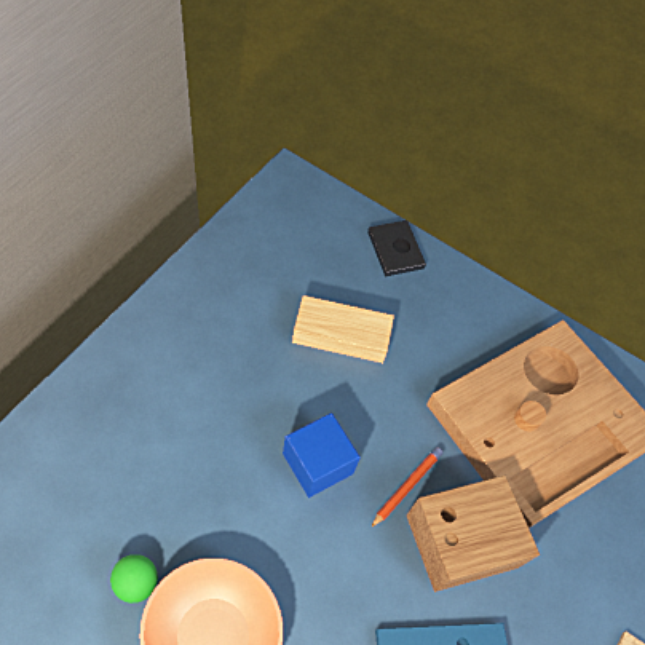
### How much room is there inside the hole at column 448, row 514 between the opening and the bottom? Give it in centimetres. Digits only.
1.6

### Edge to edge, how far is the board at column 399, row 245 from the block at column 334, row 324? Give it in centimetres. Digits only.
6.3

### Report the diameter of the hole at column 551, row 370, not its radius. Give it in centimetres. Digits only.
5.3

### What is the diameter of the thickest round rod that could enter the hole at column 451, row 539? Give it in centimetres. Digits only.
1.2

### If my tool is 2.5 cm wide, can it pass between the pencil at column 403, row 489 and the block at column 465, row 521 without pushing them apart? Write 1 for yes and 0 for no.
0

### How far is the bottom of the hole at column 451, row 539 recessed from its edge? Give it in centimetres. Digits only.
0.5

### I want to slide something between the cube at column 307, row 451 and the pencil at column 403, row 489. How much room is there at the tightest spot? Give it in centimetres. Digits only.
4.0

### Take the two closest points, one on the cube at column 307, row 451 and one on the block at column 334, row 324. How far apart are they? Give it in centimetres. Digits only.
8.8

